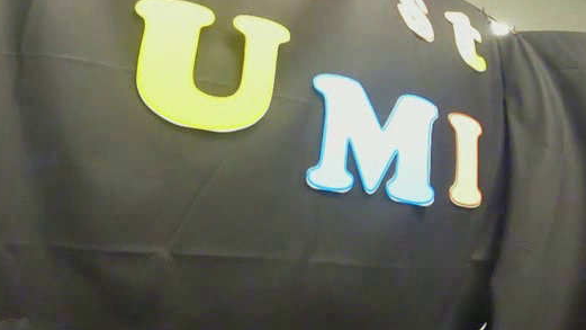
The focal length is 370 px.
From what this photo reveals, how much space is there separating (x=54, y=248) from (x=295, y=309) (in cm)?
53.1

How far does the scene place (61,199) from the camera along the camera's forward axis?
1.748 feet

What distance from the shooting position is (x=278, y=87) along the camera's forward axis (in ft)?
2.570

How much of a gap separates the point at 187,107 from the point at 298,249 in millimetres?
404

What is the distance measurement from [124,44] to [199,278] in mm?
547

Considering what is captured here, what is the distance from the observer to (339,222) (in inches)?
32.36

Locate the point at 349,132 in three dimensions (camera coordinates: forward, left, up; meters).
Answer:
(0.850, -0.134, 0.088)

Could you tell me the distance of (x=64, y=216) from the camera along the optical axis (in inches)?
21.02

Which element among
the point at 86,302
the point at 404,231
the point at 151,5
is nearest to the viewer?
the point at 86,302

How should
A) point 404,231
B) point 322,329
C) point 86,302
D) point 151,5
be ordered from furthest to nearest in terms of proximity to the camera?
point 404,231 → point 322,329 → point 151,5 → point 86,302

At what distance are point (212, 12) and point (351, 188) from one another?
0.526m

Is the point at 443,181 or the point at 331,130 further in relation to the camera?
the point at 443,181

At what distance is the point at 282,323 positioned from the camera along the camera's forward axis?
0.751 metres

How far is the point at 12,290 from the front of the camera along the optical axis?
453 mm

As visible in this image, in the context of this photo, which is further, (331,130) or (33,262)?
(331,130)

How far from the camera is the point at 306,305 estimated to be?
0.778 metres

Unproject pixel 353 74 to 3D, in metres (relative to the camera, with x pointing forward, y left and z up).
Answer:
(0.870, -0.161, 0.250)

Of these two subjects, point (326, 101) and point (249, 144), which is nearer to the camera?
point (249, 144)

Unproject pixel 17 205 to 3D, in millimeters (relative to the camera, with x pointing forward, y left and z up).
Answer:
(476, 444, -60)

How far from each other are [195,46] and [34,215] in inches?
19.11

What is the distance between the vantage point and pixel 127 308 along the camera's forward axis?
1.933 feet

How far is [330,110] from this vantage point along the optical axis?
0.832 m

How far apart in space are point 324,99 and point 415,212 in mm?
392
